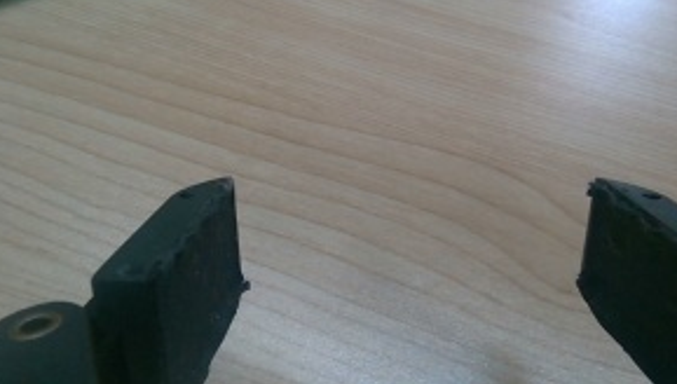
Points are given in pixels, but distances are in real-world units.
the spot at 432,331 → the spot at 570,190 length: 6.6 centimeters.
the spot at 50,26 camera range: 21.6 centimeters.
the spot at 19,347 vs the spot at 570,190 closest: The spot at 19,347.
